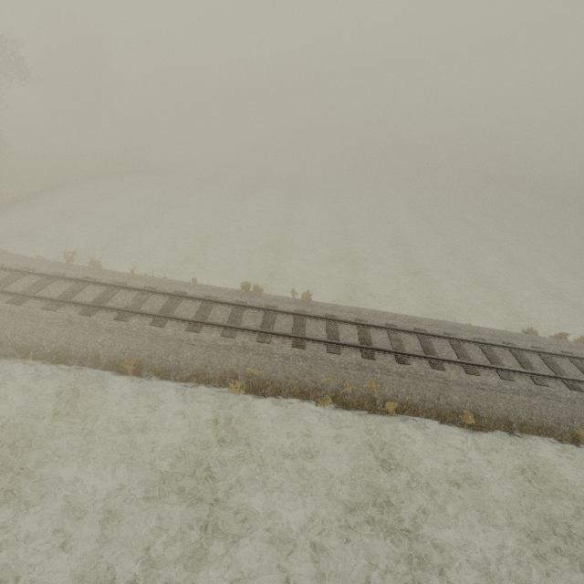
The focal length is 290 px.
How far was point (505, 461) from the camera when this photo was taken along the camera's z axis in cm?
1019

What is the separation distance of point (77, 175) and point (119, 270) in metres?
17.8

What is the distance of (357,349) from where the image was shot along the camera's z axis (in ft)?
39.2

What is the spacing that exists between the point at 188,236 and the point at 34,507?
16.9 m

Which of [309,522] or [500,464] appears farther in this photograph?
[500,464]

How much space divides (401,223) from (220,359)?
88.0 feet

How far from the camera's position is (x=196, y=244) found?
20609 millimetres

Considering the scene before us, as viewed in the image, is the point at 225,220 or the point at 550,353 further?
the point at 225,220

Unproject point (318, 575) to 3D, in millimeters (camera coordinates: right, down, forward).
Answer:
(627, 6826, 7035)

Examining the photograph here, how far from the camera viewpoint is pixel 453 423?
10.5 m

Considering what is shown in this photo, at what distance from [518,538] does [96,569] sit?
1099cm

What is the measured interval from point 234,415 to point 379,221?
1028 inches

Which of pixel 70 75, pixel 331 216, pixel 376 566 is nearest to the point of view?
pixel 376 566

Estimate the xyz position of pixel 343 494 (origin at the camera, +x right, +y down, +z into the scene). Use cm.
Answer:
(152, 595, 860)

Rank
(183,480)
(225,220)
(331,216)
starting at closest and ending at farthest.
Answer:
(183,480) → (225,220) → (331,216)

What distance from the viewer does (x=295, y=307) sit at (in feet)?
45.6

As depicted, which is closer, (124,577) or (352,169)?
(124,577)

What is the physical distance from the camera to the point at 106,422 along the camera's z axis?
30.8ft

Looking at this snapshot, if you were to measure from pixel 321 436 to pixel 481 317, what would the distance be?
1367 centimetres

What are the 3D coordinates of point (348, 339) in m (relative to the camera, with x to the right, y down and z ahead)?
(2.38, 2.04, 12.41)

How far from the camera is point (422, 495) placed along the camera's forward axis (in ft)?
29.1

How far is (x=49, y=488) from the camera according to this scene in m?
7.73
